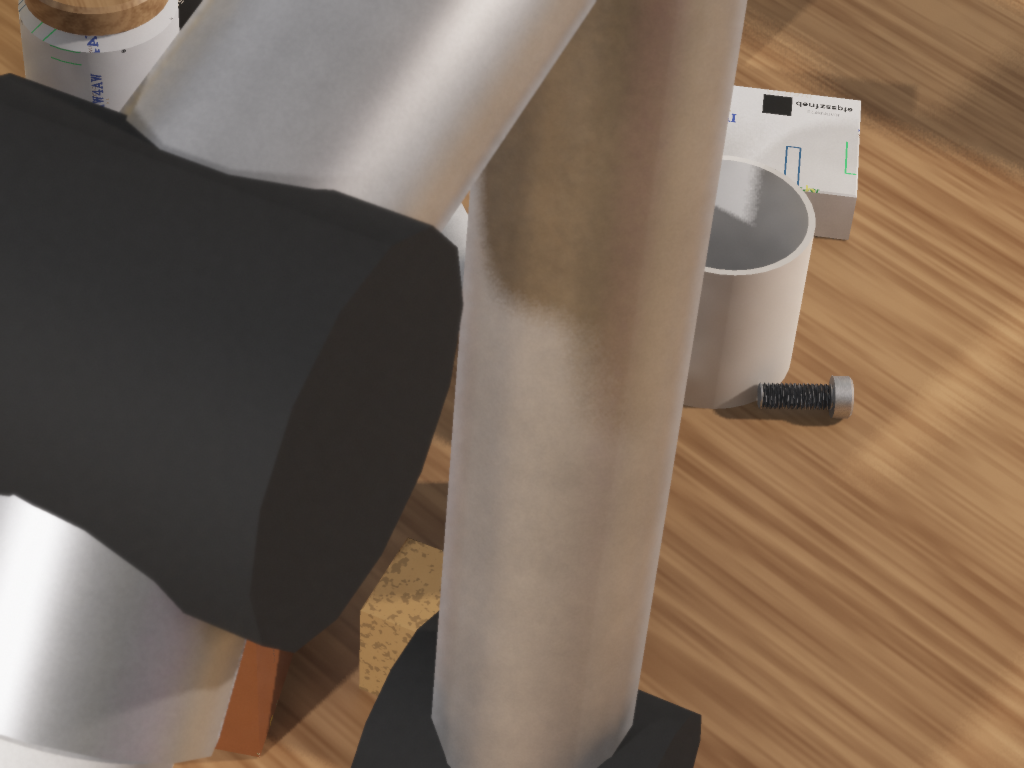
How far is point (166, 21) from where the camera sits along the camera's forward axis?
1.087 meters

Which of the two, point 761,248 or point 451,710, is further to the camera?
point 761,248

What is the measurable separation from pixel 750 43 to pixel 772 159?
0.417 ft

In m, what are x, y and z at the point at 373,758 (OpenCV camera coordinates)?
(-0.045, 0.121, 0.821)

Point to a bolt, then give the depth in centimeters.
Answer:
[810, 396], 110.7 centimeters

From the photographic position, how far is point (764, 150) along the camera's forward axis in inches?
47.21

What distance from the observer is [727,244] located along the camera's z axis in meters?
1.146

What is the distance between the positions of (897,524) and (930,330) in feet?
0.400

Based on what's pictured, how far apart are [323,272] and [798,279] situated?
655 millimetres

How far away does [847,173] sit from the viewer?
1190 millimetres

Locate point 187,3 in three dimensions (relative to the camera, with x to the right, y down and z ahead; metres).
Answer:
(-0.158, -0.185, 1.240)

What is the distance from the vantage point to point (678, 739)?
0.824 metres

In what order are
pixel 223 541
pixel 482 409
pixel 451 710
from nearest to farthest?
pixel 223 541
pixel 482 409
pixel 451 710

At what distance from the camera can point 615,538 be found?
727 millimetres

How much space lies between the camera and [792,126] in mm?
1213

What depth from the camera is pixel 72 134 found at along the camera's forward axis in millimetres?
472

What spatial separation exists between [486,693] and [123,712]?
316 mm

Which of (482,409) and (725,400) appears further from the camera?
(725,400)
